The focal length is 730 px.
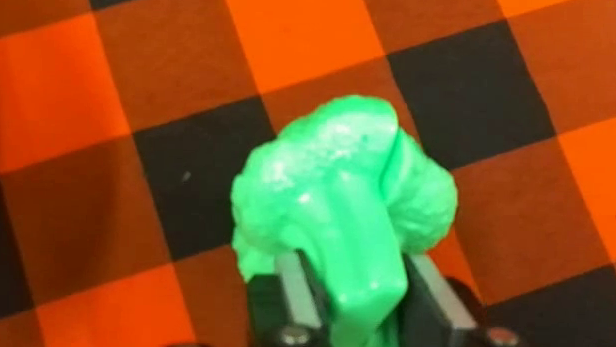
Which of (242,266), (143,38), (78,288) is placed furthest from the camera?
(143,38)

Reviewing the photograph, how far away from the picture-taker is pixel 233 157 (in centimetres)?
21.5

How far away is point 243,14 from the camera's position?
0.748 ft

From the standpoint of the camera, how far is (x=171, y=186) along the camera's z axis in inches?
8.28

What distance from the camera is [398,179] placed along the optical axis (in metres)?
0.160

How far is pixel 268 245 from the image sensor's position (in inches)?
6.49

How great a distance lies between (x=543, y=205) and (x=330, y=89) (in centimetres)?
7.1

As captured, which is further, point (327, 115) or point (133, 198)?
point (133, 198)

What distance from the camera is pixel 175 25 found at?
0.223m

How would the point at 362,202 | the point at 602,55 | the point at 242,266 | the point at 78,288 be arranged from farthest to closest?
the point at 602,55
the point at 78,288
the point at 242,266
the point at 362,202

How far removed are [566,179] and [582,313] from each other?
0.040m

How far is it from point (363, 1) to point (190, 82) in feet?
0.196

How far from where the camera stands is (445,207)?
17.0 cm

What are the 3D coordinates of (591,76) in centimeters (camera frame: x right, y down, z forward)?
(8.5, -2.9, 23.9)

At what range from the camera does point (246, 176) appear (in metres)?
0.162

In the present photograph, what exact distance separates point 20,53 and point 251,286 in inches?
4.52

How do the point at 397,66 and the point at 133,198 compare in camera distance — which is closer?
the point at 133,198

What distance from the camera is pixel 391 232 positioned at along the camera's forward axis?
15.3 cm

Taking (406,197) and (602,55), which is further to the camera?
(602,55)

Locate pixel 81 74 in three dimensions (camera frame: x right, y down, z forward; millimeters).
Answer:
(-68, -30, 215)

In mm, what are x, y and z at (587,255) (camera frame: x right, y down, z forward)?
(80, 24, 224)

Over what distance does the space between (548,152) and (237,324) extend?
0.106m

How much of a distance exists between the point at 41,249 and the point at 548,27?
16.8 centimetres
